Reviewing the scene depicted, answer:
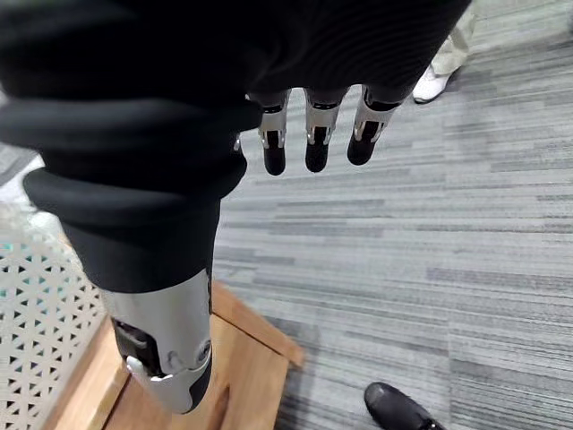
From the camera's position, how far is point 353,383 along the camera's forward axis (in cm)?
59.0

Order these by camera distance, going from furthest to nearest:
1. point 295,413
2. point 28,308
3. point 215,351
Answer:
point 295,413 > point 215,351 > point 28,308

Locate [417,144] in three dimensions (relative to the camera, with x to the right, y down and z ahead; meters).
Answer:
(0.432, -0.254, 0.846)

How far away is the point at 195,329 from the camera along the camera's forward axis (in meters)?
0.06

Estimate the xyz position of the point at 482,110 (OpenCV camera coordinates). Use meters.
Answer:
(0.630, -0.359, 0.838)

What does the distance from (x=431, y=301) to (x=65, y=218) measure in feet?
2.34

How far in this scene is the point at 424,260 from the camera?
2.192 feet

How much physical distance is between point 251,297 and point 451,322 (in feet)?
1.59

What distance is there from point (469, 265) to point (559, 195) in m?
0.28

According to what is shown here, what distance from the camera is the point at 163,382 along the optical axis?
0.212 ft

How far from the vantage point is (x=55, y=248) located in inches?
9.17

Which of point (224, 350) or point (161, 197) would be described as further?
point (224, 350)

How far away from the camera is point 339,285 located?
0.71 meters

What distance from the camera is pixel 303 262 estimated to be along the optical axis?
0.76 metres

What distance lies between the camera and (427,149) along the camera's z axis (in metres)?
0.83

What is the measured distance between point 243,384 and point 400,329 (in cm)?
37.9

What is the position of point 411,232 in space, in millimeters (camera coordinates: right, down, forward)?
(348, 17, 713)

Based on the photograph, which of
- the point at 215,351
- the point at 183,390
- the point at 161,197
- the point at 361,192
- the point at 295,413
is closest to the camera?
the point at 161,197

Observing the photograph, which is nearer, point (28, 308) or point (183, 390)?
point (183, 390)

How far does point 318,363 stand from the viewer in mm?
635

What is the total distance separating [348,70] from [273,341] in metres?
0.52

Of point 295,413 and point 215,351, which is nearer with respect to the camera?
point 215,351

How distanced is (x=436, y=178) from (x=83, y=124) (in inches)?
34.19
